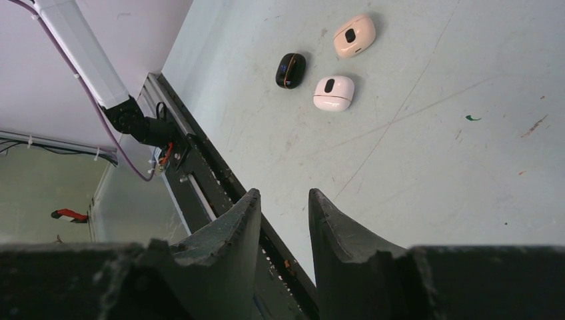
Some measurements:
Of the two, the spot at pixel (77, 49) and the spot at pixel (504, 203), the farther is the spot at pixel (77, 49).
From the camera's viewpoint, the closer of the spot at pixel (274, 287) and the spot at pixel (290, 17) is the spot at pixel (274, 287).
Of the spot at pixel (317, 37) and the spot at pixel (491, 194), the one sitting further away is the spot at pixel (317, 37).
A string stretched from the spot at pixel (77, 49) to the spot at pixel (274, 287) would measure 0.50 m.
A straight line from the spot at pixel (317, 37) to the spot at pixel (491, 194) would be 0.30 m long.
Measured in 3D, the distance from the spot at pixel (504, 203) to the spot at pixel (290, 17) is 0.40 m.
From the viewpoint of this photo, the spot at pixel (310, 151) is 0.39 m away.
